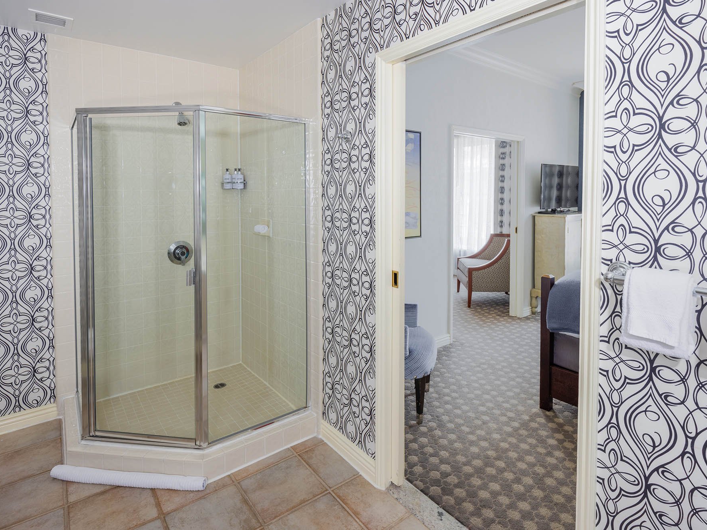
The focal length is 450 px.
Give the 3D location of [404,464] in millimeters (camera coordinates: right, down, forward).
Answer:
(251, 972, 2209)

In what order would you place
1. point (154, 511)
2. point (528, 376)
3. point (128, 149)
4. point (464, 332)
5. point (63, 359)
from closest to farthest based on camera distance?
point (154, 511) < point (128, 149) < point (63, 359) < point (528, 376) < point (464, 332)

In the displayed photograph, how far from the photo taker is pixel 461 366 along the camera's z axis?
11.8 ft

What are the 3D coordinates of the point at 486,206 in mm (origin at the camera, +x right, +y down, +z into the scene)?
(1990, -870, 6745)

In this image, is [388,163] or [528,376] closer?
[388,163]

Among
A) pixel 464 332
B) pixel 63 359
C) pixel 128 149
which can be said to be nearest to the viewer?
pixel 128 149

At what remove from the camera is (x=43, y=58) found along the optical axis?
8.51ft

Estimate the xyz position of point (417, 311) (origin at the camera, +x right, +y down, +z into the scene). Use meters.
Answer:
(0.48, 0.35, 3.35)

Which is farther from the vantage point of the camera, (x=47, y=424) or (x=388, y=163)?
(x=47, y=424)

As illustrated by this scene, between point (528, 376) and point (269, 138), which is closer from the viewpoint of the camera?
point (269, 138)

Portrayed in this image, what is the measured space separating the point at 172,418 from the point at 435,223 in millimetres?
2505

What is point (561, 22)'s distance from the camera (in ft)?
10.7

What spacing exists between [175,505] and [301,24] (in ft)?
8.04

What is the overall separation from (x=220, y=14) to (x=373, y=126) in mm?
1036

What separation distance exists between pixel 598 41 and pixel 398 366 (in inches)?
57.4

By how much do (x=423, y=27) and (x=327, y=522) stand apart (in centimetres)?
205

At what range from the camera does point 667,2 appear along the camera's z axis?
1.10 m

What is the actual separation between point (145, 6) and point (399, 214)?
1589 mm

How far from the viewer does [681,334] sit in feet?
3.46

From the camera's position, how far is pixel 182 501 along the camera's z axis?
2.03m

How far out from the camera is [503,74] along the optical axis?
172 inches

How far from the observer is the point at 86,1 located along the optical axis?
85.0 inches

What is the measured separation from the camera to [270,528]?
1.88 meters
